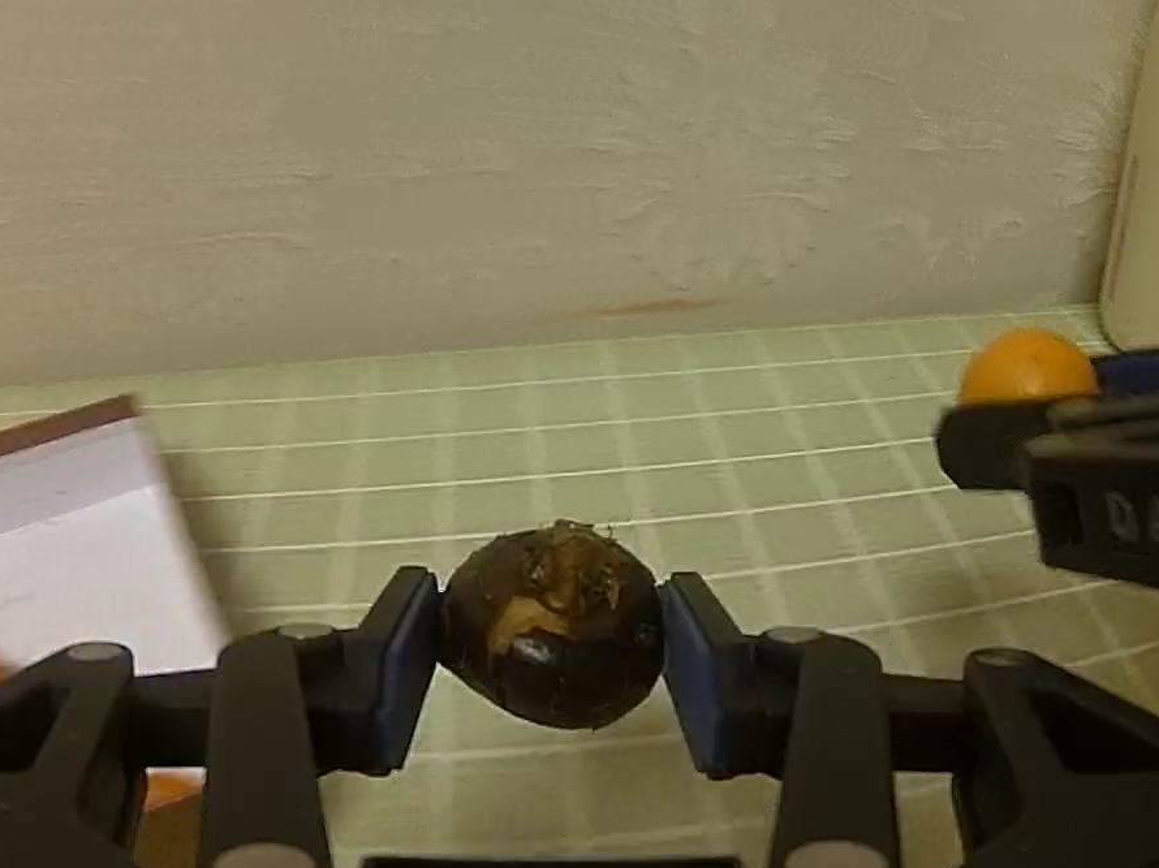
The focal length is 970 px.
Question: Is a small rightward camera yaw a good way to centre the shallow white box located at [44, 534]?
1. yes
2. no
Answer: 2. no

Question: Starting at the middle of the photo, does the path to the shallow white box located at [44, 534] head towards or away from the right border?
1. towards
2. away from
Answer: 2. away from

